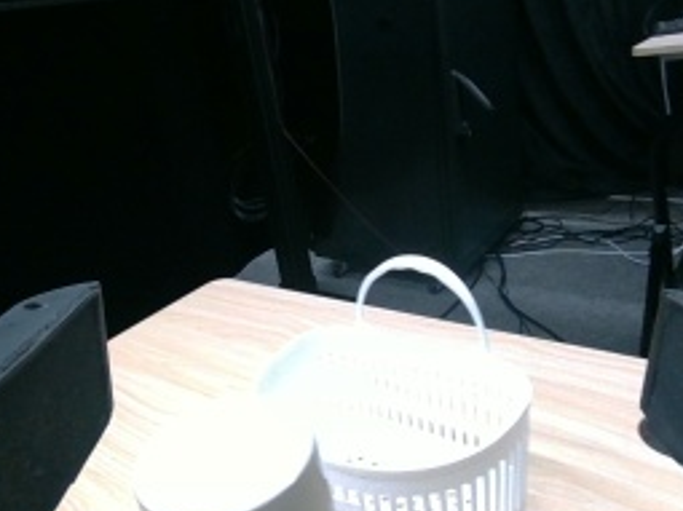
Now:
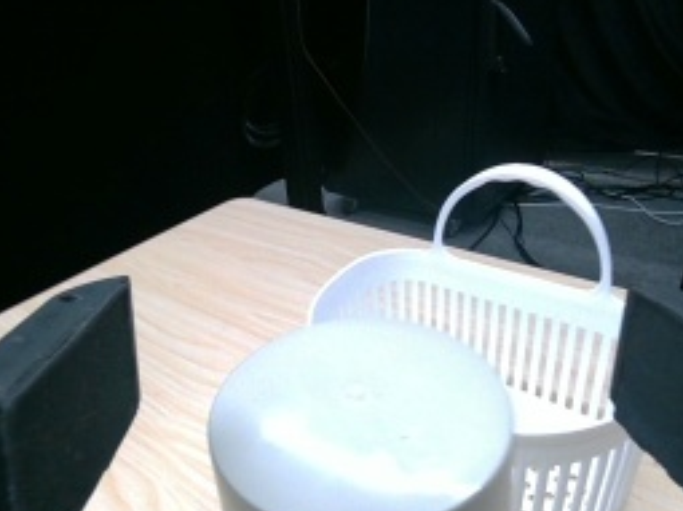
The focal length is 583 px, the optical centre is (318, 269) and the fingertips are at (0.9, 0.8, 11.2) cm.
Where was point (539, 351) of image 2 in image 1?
[437, 399]
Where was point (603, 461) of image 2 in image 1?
[487, 480]
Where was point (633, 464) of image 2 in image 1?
[516, 481]
